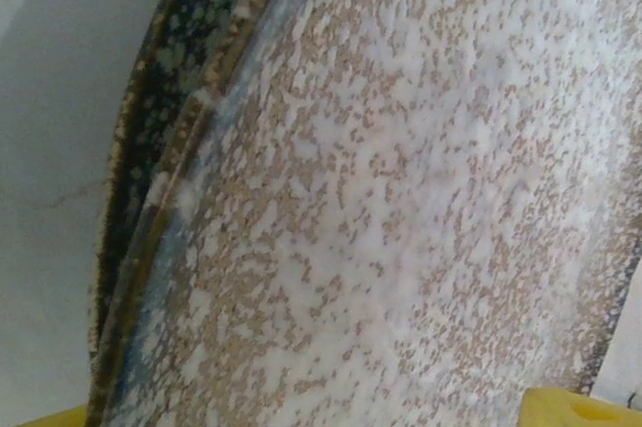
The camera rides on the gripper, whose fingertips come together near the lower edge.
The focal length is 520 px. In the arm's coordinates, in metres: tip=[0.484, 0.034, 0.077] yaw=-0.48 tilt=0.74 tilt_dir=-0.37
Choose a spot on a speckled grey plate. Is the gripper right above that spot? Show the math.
Speckled grey plate: pixel (390, 236)
Spot straight below the gripper: (269, 361)
Error right in the picture ≈ 0.043 m
Error up in the picture ≈ 0.015 m
Picture right, in the arm's axes = (cos(yaw), sin(yaw)) = (cos(-0.48), sin(-0.48)) = (0.887, -0.462)
Picture up, in the arm's axes = (-sin(yaw), cos(yaw)) = (0.462, 0.887)
Move = error right · picture right + error up · picture up = 0.043 · (0.887, -0.462) + 0.015 · (0.462, 0.887) = (0.045, -0.007) m
Target = tip + move = (0.484, 0.034) + (0.045, -0.007) = (0.529, 0.027) m
Length of the move = √(0.045² + (-0.007)²) = 0.046 m
Lined up (within 0.02 m)? 0.046 ≥ 0.02, so no
